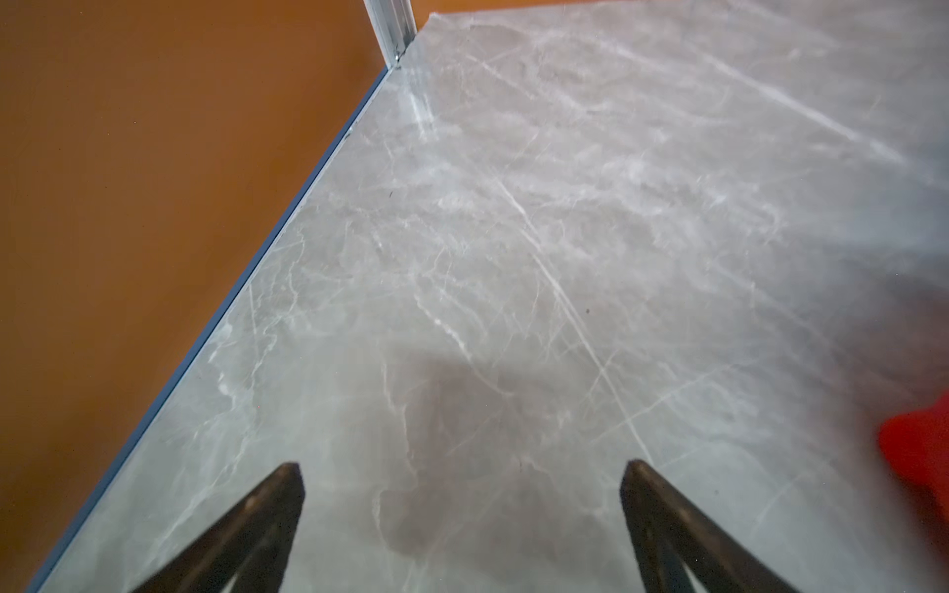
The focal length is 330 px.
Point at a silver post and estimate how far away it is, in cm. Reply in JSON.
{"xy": [393, 24], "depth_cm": 41.5}
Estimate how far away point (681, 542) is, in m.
0.073
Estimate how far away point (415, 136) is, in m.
0.293
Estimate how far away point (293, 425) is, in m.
0.185
